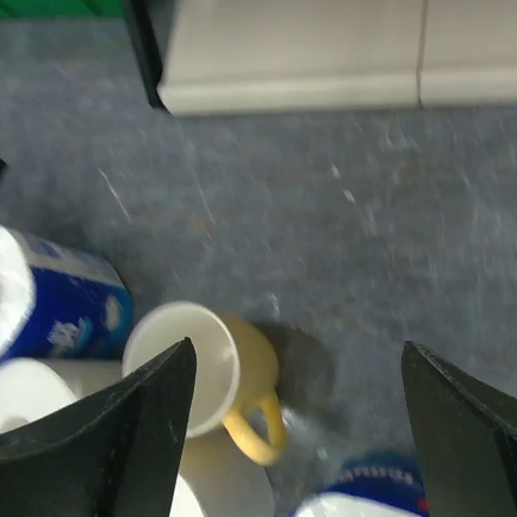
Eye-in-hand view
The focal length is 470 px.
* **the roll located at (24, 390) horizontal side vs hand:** Left
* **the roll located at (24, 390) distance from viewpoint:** 32 cm
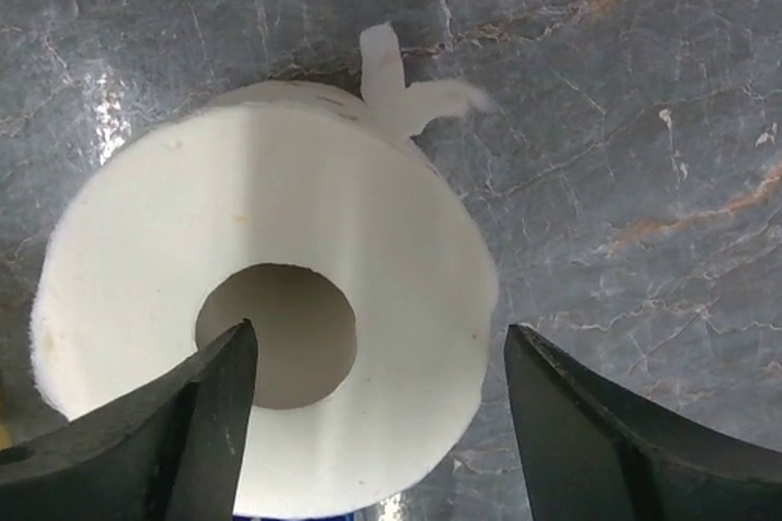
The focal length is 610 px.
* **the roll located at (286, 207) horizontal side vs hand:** Left
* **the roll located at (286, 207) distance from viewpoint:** 14 cm
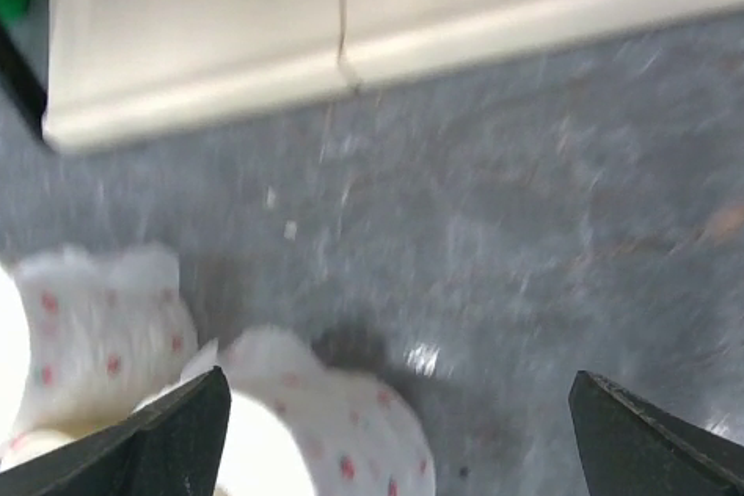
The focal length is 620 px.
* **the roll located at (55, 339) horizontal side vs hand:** Left
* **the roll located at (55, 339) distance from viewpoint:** 29 cm
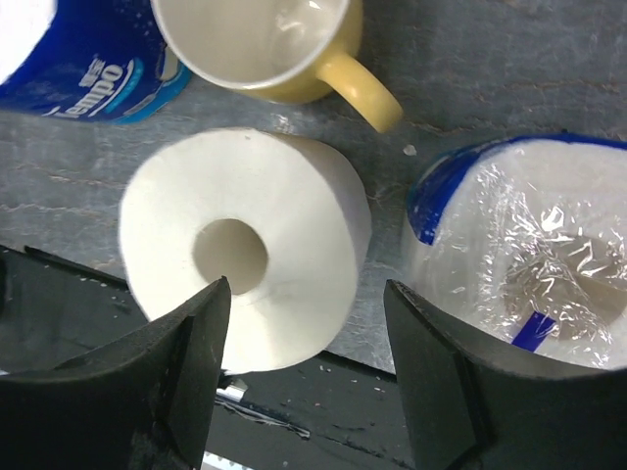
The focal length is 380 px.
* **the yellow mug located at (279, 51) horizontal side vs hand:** Left
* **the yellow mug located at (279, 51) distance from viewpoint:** 24 cm
